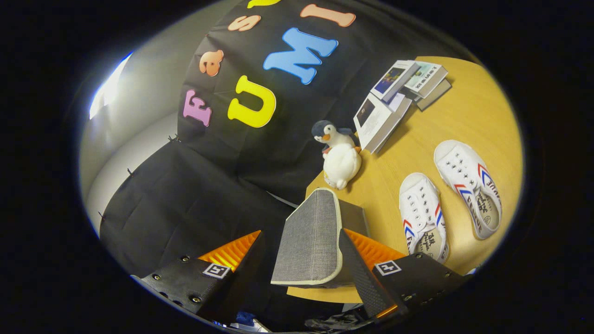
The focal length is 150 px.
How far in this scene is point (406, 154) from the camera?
347 millimetres

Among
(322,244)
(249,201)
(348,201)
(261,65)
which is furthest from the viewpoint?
(249,201)

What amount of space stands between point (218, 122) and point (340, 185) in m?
0.934

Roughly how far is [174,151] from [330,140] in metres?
1.229

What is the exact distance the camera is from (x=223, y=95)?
76.5cm

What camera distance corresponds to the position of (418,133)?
1.046 feet

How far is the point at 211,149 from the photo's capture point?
3.512 ft

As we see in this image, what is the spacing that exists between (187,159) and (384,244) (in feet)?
4.399

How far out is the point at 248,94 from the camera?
74.7 cm

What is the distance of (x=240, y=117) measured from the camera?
86.0cm

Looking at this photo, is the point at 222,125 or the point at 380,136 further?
the point at 222,125

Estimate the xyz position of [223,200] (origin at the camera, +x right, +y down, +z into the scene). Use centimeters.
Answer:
(-53.8, 22.0, 94.3)

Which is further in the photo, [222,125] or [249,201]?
[249,201]

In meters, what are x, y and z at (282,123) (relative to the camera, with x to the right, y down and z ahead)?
(-0.111, -0.333, 0.850)

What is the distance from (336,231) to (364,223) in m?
0.165

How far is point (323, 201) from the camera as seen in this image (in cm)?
30.9

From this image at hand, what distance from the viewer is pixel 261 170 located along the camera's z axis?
1.130 meters

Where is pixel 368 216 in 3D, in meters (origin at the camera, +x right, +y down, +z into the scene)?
(0.190, 0.142, 0.383)

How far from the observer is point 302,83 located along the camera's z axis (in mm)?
664

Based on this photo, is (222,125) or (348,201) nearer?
(348,201)

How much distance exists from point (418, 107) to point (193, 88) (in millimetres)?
1304

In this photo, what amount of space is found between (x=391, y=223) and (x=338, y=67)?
78.2 centimetres

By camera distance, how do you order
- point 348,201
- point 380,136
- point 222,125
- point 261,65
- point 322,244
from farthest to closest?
point 222,125 > point 261,65 > point 348,201 > point 380,136 > point 322,244
